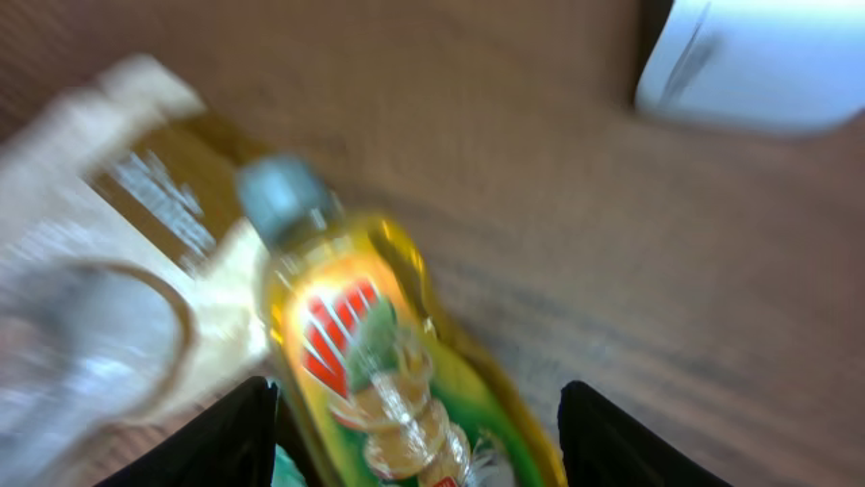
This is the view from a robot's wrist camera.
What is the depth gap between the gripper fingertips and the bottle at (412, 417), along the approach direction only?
11 mm
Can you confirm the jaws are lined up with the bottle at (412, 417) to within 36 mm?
yes
